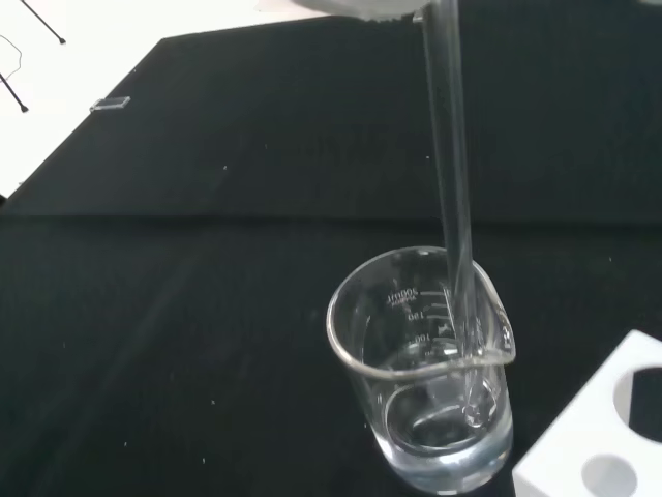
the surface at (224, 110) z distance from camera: 62.1cm
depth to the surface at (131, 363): 40.5cm
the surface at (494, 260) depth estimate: 38.5cm
